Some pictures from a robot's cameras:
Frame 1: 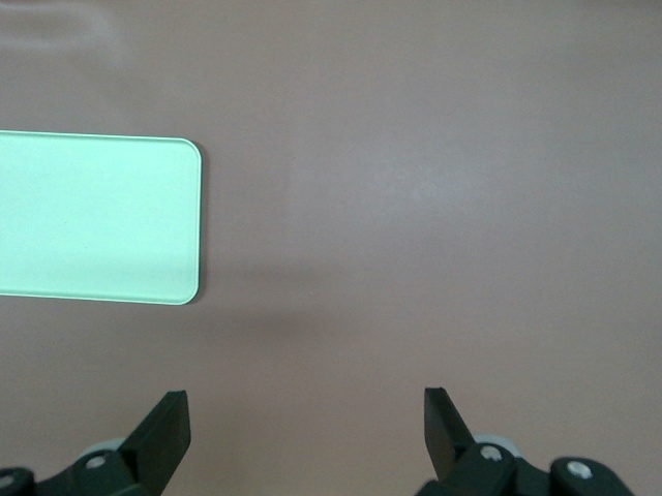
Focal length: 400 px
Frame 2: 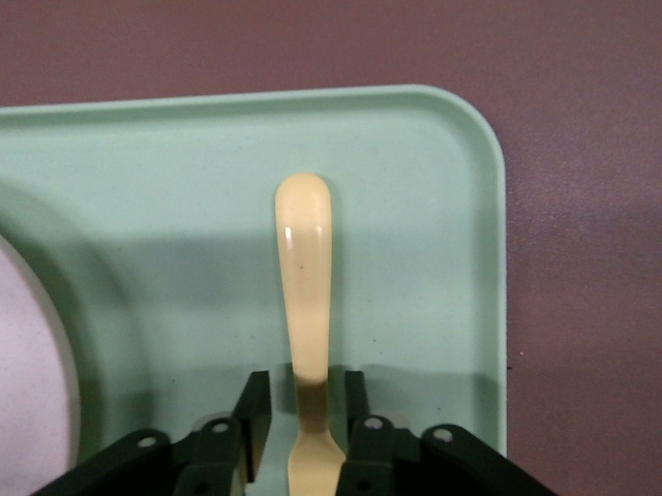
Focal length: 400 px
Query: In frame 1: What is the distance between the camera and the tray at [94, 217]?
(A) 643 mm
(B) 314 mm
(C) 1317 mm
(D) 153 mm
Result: (A)
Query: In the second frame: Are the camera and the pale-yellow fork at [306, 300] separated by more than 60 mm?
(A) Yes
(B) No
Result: (A)
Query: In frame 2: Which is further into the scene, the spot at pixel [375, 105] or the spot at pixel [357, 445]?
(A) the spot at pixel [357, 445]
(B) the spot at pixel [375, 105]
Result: (B)
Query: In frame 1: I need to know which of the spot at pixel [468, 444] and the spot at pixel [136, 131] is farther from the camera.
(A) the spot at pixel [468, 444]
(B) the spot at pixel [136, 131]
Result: (B)
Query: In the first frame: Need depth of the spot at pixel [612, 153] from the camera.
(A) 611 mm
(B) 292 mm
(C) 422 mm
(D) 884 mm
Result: (A)
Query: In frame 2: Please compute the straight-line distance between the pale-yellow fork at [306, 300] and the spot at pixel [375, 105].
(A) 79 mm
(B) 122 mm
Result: (A)
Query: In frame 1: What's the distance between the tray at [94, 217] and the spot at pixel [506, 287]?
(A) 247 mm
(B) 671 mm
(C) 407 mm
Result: (B)
